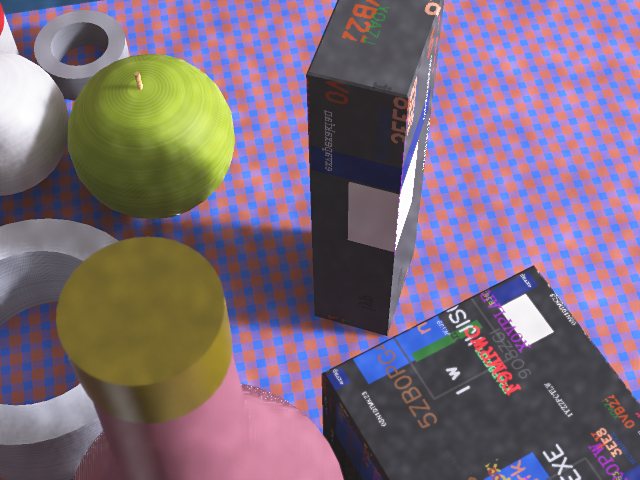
**Question:** how far away is the spot at pixel (141, 230) from the box at pixel (369, 153)
Use m.
**Answer:** 0.192

**Question:** Let me check the distance from the spot at pixel (423, 115) to the spot at pixel (338, 453). Use m.
**Answer:** 0.149

**Question:** Estimate how far the spot at pixel (551, 93) lies from the spot at pixel (346, 348) in the physical scene. Use m.
**Answer:** 0.194

